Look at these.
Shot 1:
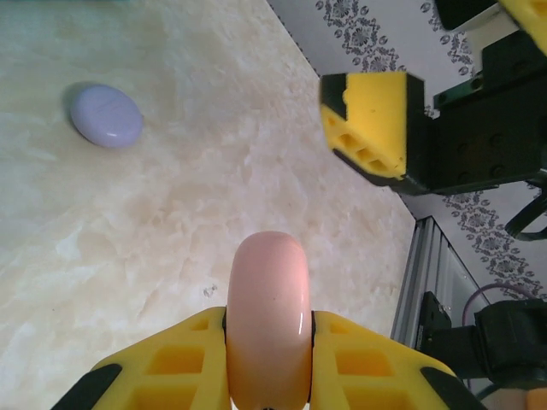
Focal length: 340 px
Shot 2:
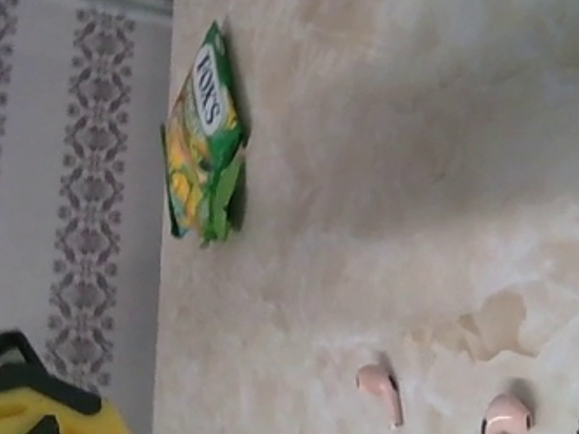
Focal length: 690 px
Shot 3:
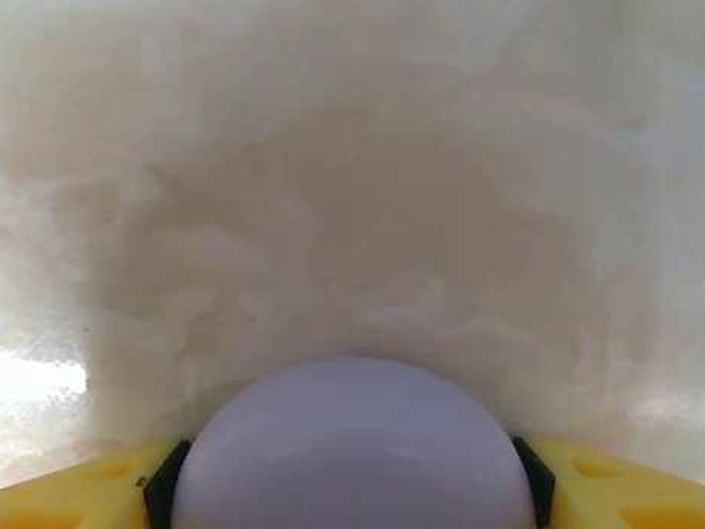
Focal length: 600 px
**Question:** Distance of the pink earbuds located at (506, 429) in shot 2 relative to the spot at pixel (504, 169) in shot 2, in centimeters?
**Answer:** 10.3

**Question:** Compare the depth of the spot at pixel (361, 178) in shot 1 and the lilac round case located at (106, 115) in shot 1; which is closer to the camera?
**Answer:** lilac round case located at (106, 115) in shot 1

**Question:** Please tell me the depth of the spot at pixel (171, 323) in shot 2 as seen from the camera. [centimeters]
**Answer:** 69.1

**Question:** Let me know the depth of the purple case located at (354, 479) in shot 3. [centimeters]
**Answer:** 7.4

